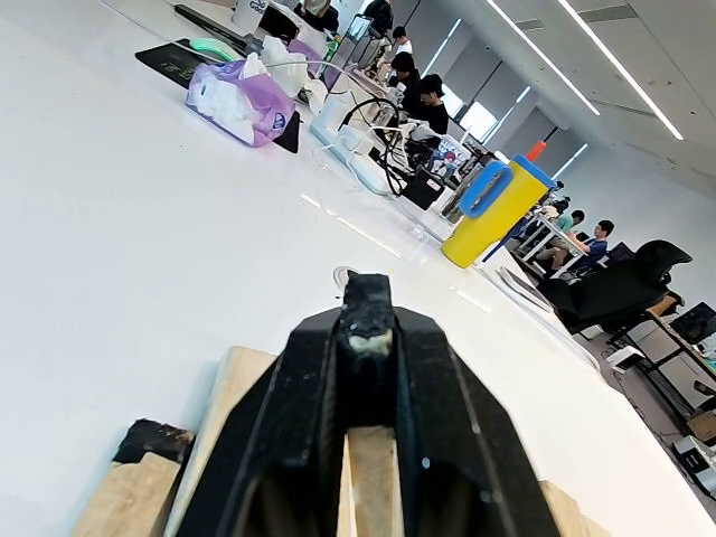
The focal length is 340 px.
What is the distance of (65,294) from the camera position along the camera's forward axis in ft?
0.575

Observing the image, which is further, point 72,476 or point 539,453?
point 539,453

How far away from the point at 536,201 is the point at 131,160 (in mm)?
584

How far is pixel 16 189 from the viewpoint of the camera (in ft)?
0.661

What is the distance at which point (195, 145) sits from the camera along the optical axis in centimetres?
37.6

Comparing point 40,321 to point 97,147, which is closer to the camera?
point 40,321

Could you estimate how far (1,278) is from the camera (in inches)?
6.39

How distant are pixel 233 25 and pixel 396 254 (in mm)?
1039

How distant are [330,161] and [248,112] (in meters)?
0.227

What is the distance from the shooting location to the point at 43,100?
27.5 centimetres

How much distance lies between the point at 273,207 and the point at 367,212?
21.9cm

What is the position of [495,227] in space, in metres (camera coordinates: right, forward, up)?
(0.238, 0.617, 0.117)

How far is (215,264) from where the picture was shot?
259 mm

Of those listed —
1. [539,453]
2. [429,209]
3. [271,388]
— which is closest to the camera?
[271,388]

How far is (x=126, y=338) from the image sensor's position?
178 millimetres

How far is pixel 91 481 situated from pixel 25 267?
0.118m

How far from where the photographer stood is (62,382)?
0.147 m

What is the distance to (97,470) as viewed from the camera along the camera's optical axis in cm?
13.3

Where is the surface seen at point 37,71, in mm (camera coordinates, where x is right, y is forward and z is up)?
(-295, 297, 199)

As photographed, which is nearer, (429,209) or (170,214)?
(170,214)

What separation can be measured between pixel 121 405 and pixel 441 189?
77.4 cm

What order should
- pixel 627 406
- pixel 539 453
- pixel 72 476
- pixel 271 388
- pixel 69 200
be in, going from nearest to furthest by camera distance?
pixel 271 388
pixel 72 476
pixel 69 200
pixel 539 453
pixel 627 406

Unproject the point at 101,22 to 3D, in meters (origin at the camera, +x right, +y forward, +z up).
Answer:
(-0.375, 0.474, 0.384)
